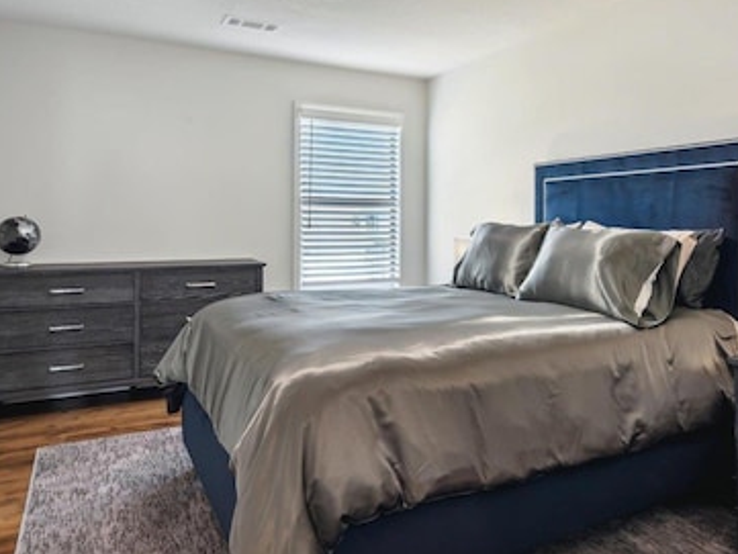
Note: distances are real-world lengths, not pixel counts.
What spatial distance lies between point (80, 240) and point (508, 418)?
12.0ft

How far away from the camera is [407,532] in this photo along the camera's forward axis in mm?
1870

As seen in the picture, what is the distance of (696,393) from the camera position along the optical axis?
2306 mm

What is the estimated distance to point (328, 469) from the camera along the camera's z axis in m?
1.71

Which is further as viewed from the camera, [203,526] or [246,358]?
[203,526]

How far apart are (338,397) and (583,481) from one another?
98 centimetres

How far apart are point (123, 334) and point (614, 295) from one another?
3115 millimetres

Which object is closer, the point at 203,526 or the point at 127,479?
the point at 203,526

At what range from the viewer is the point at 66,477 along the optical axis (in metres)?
3.18

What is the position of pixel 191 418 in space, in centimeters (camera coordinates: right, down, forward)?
(-75, 61, 298)

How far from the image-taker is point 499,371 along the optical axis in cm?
200

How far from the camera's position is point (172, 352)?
310 centimetres

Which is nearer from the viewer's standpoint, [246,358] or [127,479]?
[246,358]

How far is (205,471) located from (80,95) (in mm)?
3060

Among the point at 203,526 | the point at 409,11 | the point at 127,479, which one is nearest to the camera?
the point at 203,526

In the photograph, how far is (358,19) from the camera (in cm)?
392

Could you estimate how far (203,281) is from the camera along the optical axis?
4455 millimetres

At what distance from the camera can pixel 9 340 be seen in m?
4.09

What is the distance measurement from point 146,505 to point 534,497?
1.63 m

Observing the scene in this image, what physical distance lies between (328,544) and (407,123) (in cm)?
435

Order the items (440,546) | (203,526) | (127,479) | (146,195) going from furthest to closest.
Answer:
(146,195)
(127,479)
(203,526)
(440,546)

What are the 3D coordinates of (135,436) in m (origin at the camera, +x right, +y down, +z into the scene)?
(-1.21, 0.84, 3.70)

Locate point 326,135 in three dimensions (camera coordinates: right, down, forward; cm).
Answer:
(-34, -119, 528)
